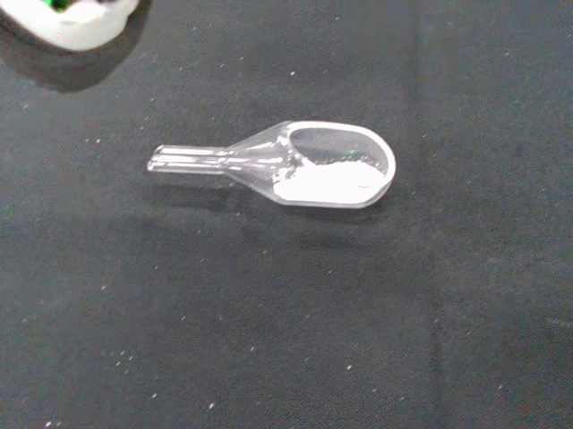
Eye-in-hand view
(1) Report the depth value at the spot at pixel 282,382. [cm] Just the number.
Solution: 19.3
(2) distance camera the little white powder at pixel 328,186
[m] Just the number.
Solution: 0.229
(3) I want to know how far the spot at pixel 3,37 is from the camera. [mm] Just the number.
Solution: 312
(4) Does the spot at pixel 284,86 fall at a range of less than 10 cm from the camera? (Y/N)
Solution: N
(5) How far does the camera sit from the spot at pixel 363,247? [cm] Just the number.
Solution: 22.3
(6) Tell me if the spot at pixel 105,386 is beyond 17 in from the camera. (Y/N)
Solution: N
